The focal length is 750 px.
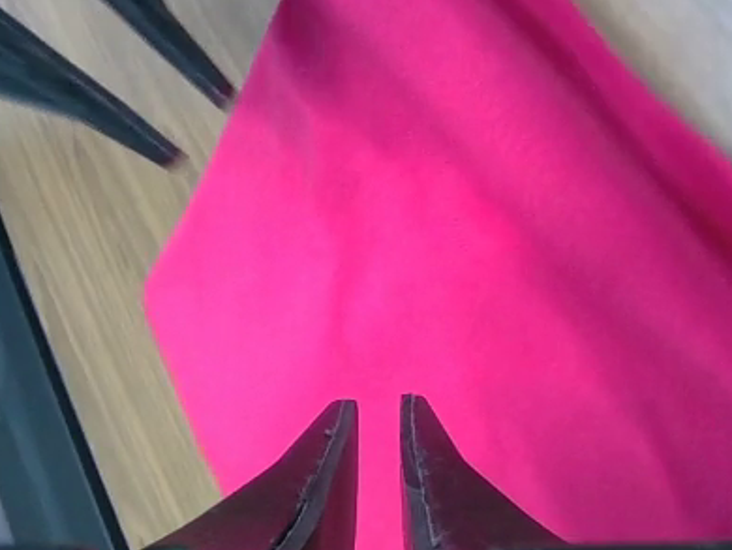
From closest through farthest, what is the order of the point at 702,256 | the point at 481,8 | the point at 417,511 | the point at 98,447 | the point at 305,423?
1. the point at 417,511
2. the point at 702,256
3. the point at 481,8
4. the point at 305,423
5. the point at 98,447

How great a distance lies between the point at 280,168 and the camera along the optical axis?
25.9 centimetres

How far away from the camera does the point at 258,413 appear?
280 millimetres

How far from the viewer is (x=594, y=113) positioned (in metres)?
0.187

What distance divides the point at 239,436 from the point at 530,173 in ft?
0.537

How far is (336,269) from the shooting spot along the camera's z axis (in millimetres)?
242

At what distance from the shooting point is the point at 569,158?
17.9 cm

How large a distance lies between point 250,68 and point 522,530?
0.253 metres

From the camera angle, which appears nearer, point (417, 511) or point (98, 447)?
point (417, 511)

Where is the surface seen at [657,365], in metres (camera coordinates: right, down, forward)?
(0.069, 0.021, 0.170)

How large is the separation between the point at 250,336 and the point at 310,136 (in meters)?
0.077

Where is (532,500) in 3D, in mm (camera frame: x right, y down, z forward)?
(45, 61, 196)

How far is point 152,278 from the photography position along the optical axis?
0.314 metres

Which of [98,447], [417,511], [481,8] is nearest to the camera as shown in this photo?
[417,511]

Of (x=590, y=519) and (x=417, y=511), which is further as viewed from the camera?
(x=590, y=519)

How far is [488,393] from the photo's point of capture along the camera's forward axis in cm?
20.4

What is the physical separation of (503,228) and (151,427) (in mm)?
243

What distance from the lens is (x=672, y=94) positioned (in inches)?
7.25

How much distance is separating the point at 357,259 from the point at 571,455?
90 millimetres

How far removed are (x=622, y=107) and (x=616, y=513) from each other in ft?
0.338

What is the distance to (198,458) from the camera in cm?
34.6

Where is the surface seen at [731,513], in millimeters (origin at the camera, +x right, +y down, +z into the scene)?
(83, 54, 160)

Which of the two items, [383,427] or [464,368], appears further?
[383,427]
